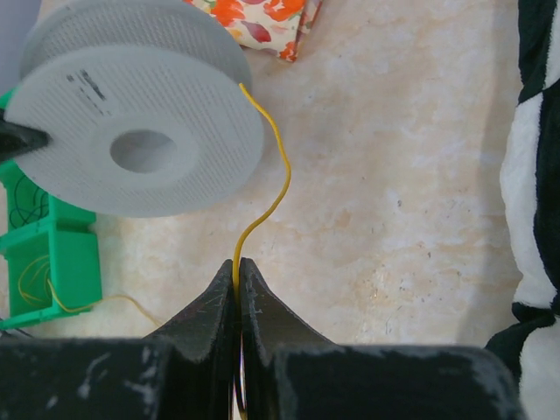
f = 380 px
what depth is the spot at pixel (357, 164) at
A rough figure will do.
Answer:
Approx. 41 cm.
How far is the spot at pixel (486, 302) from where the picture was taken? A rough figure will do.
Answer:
Approx. 34 cm.
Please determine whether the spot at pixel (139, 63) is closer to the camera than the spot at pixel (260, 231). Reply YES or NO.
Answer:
YES.
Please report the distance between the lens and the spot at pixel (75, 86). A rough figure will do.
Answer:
Approx. 24 cm.
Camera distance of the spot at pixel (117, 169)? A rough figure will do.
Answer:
Approx. 31 cm.
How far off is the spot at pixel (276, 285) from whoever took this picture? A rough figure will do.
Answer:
Approx. 42 cm.
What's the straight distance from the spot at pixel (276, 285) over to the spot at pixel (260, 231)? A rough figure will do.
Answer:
Approx. 6 cm.
